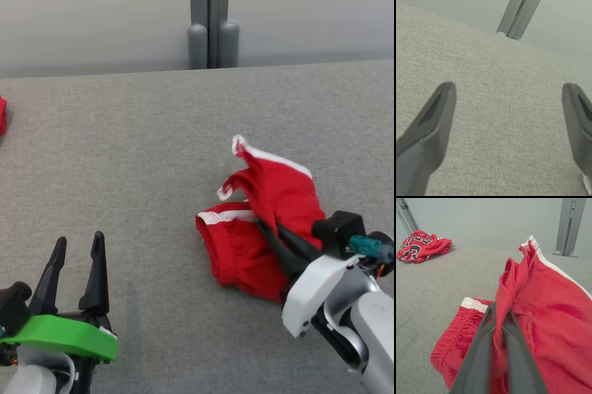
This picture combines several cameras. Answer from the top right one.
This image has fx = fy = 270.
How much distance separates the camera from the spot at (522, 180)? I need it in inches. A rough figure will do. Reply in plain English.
I'd estimate 9 inches.
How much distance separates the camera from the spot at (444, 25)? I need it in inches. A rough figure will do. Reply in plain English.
I'd estimate 15 inches.
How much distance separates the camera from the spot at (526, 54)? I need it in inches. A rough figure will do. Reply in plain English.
I'd estimate 15 inches.
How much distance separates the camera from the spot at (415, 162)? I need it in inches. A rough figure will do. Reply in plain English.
I'd estimate 3 inches.
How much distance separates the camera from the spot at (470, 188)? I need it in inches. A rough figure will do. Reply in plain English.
I'd estimate 8 inches.
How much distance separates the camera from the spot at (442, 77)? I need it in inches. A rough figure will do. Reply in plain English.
I'd estimate 11 inches.
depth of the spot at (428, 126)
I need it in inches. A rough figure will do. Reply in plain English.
3 inches.
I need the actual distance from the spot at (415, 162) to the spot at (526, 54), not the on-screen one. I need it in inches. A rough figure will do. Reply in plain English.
Roughly 13 inches.
